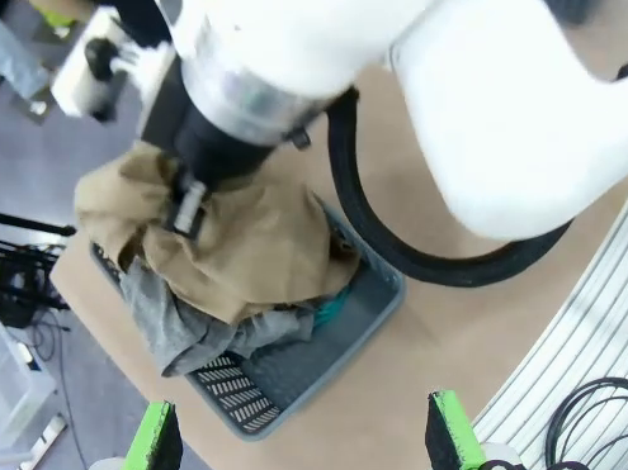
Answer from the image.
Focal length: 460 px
### Out of the surface at column 610, row 285 and the dark grey basket at column 256, row 400, which is closer in?
The dark grey basket at column 256, row 400.

### How long would a straight line from the surface at column 52, row 450 to the dark grey basket at column 256, row 400 be in centimetres?
About 161 cm.

### From the viewpoint of this shot, is the surface at column 23, row 105 under 370 cm away? Answer yes or no.
Yes.

### ok so the surface at column 52, row 450 and the surface at column 373, row 387, which one is further away from the camera in this shot
The surface at column 52, row 450.

### Need depth of the surface at column 12, row 333 from the camera. Measure in centimetres.
About 168 cm.

### Estimate, in the real 3D scene, the distance from the surface at column 20, row 269 to the surface at column 373, row 387. Measure in centimetres.
About 180 cm.

### How far is the surface at column 20, row 269 from where the picture was taken in centimetres?
About 172 cm.

### Checking: how far is the surface at column 116, row 408 from my camera right now in centimetres?
About 152 cm.

